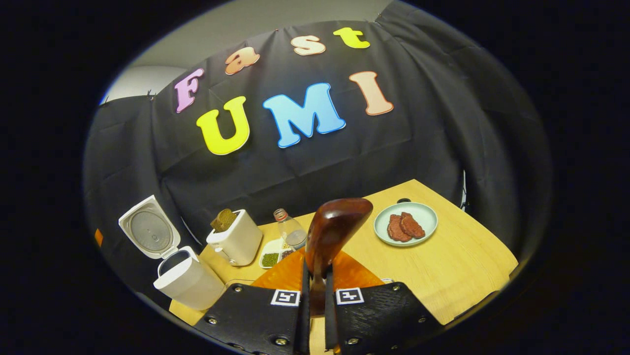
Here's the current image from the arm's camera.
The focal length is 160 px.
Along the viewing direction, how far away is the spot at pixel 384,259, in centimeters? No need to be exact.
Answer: The camera is 34 centimeters from the spot at pixel 384,259.
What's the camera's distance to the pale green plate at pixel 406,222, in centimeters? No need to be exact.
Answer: About 40 centimeters.
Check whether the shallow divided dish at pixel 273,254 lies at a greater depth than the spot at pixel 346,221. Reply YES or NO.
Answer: YES
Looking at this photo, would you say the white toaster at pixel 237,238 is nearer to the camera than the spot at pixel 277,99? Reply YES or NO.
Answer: YES
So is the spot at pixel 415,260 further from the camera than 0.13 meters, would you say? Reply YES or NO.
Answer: YES
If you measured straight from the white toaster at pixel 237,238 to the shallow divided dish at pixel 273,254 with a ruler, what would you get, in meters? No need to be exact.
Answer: About 0.14 meters apart.
